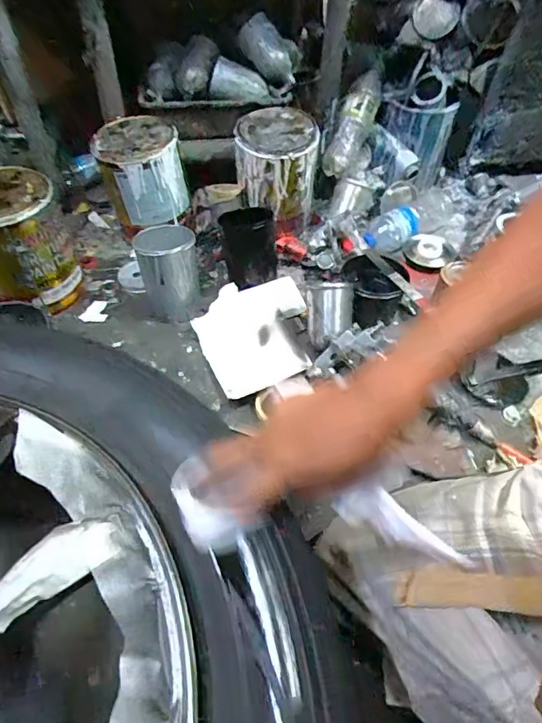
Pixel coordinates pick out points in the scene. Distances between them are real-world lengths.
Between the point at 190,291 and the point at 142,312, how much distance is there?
0.11 metres

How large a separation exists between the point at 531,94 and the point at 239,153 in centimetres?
68.1

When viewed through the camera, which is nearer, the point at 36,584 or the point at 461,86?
the point at 36,584

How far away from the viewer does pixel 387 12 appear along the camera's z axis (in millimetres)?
1066

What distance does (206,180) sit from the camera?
1.07 metres

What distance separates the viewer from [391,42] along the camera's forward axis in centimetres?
106.8

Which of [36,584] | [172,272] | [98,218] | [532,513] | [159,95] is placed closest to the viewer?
[36,584]

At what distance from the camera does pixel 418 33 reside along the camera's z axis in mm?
1040

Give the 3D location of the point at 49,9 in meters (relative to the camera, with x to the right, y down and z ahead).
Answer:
(-0.355, -0.562, 0.780)

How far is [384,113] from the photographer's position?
1.08 meters

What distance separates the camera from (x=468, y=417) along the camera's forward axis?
0.77 m

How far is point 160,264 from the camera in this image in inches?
31.69

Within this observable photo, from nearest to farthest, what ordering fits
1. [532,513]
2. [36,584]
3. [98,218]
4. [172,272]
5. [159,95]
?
[36,584] → [532,513] → [172,272] → [159,95] → [98,218]

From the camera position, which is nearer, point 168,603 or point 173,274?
point 168,603

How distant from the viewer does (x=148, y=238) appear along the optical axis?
2.612 feet

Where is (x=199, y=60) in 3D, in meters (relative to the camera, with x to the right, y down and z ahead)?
(-0.140, -0.587, 0.953)

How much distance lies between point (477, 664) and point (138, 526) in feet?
0.87

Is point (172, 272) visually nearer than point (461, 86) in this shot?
Yes

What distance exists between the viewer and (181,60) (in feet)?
3.08

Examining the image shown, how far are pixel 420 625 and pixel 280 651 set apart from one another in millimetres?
128

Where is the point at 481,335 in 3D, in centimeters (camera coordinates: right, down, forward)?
(16.1, -2.0, 37.2)

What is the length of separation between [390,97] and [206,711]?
45.09 inches

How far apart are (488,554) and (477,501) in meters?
0.06
